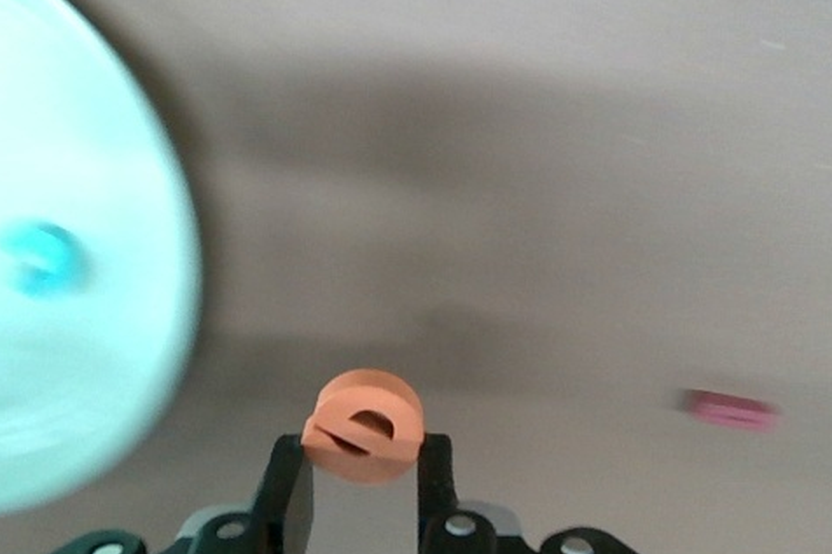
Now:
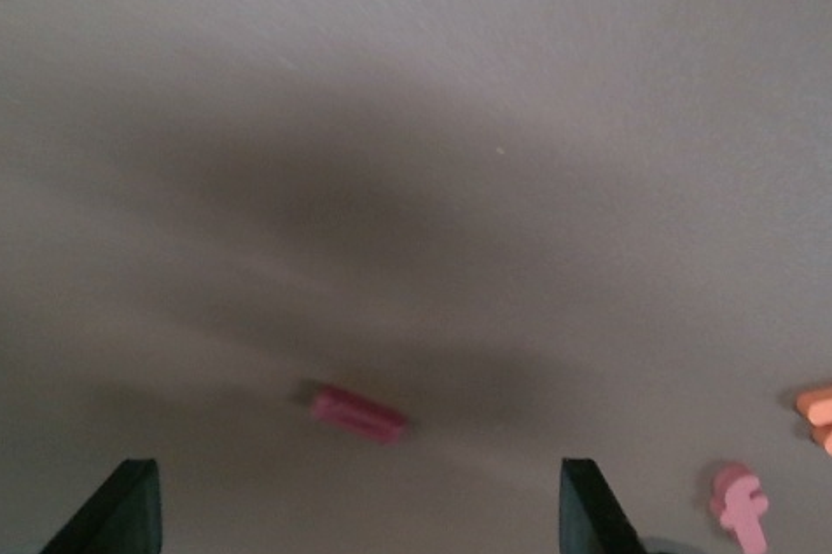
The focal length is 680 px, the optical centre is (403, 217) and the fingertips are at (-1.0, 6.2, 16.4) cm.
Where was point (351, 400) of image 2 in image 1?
[728, 402]
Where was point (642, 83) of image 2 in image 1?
out of view
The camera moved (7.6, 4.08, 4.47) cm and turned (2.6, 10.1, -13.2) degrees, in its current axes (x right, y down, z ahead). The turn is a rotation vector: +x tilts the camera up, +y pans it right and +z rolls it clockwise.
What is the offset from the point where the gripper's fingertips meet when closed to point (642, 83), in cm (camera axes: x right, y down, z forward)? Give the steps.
In image 1: out of view, so can't triangulate
Estimated depth ≈ 19.0 cm
Right of the camera = (x - centre x) * depth / focal length = (642 - 403) * 19.0 / 680 = 6.7 cm
Down from the camera = (y - centre y) * depth / focal length = (83 - 217) * 19.0 / 680 = -3.7 cm
Offset = (right, down, depth) - fingertips = (6.7, -3.7, 19.0) - (-1.0, 6.2, 16.4) = (7.7, -9.9, 2.6) cm
Between the fingers? no
